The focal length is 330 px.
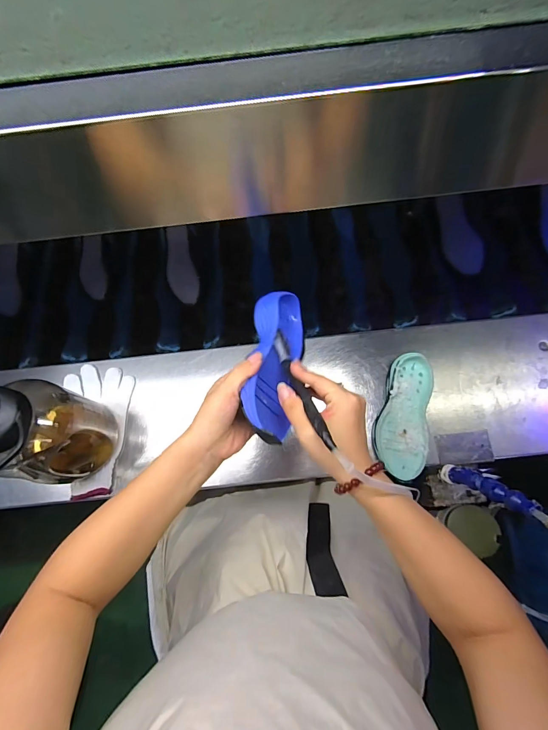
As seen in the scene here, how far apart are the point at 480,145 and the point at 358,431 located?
565 millimetres

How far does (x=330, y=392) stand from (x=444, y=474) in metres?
0.32

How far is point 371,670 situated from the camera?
22.1 centimetres

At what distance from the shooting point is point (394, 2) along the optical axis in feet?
0.80

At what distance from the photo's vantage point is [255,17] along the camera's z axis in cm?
24.6

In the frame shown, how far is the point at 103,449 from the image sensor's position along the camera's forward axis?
1.692 feet

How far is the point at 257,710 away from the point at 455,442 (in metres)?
0.47

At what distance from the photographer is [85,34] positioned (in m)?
0.25

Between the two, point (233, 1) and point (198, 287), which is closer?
point (233, 1)

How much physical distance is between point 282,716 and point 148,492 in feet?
0.65

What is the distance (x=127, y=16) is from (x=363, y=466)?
1.345ft

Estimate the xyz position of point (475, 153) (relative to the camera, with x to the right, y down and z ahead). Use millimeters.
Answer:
(344, -362, 570)

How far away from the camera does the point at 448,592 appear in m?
0.29

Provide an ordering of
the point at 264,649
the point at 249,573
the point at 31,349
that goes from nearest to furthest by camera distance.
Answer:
the point at 264,649
the point at 249,573
the point at 31,349

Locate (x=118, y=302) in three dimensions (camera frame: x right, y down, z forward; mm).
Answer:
(-317, -127, 679)

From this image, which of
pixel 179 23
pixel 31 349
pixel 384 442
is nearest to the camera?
pixel 179 23

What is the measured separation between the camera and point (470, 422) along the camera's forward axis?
543mm

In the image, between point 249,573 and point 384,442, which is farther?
point 384,442

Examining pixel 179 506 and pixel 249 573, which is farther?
pixel 249 573

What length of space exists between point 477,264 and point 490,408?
0.29 m

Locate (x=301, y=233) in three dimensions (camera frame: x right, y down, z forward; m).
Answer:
(0.056, -0.271, 0.688)

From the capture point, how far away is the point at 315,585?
1.206 ft

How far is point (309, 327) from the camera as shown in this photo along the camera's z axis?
664mm
